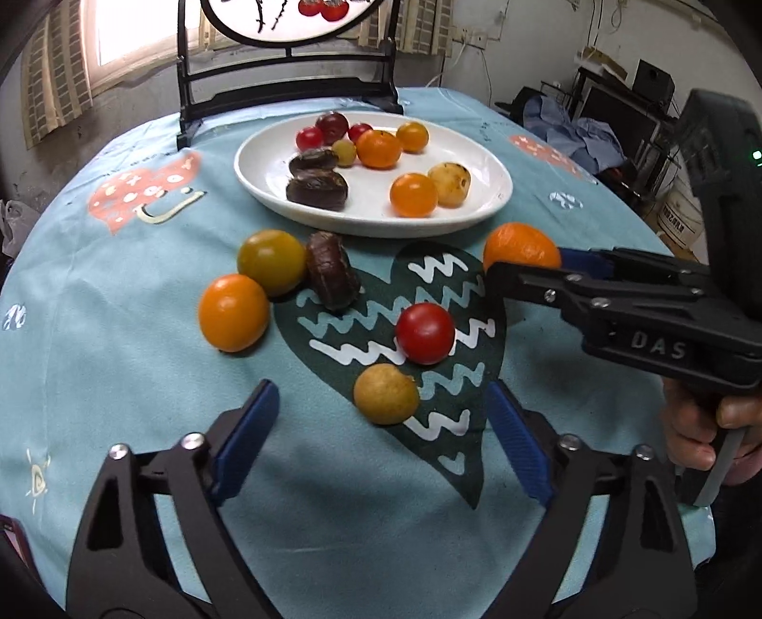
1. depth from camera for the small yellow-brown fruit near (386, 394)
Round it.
12 centimeters.
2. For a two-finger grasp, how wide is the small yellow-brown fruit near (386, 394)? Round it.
3 centimeters.
